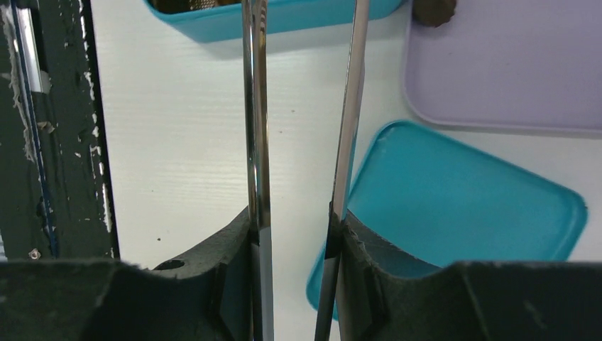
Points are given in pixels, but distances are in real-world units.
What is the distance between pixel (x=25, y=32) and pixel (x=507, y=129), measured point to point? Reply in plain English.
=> As the crow flies, pixel (x=25, y=32) to pixel (x=507, y=129) is 16.4 inches.
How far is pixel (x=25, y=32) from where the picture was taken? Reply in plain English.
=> The camera depth at pixel (x=25, y=32) is 10.5 inches.
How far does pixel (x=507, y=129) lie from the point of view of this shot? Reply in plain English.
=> The photo places pixel (x=507, y=129) at a depth of 9.7 inches.
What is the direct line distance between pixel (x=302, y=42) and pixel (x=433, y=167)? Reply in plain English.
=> The estimated distance from pixel (x=433, y=167) to pixel (x=302, y=42) is 5.9 inches.
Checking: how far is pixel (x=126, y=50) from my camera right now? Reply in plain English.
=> Relative to the camera, pixel (x=126, y=50) sits at a depth of 10.4 inches.
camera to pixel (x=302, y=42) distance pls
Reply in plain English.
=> The photo places pixel (x=302, y=42) at a depth of 9.9 inches.
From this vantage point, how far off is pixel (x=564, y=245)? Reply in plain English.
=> Seen from the camera, pixel (x=564, y=245) lies at a depth of 10.1 inches.
